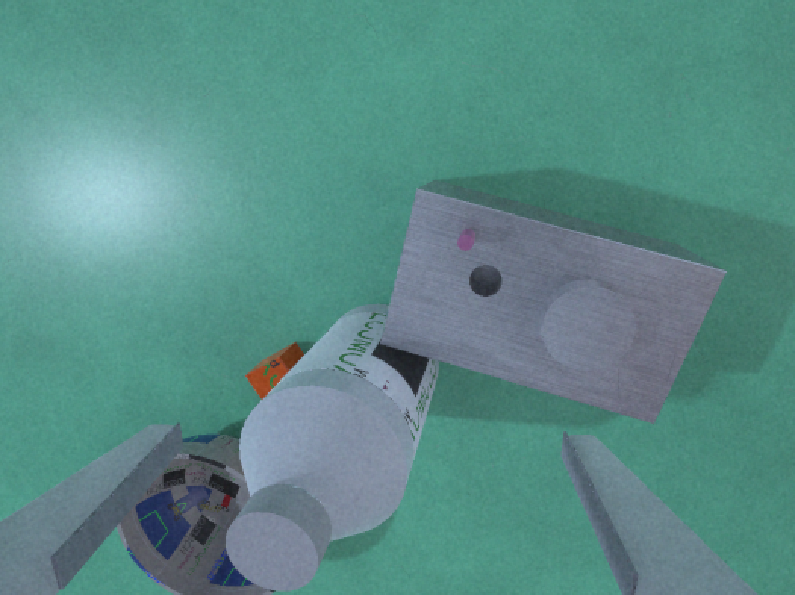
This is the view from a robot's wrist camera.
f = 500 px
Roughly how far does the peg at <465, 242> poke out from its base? 0.6in.
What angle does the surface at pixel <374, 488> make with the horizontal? 55 deg.
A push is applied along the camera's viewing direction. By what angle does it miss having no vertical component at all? 70 deg.
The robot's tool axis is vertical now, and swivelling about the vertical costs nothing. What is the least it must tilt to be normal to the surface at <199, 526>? 54 deg.
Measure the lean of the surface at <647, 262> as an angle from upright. 90 deg.
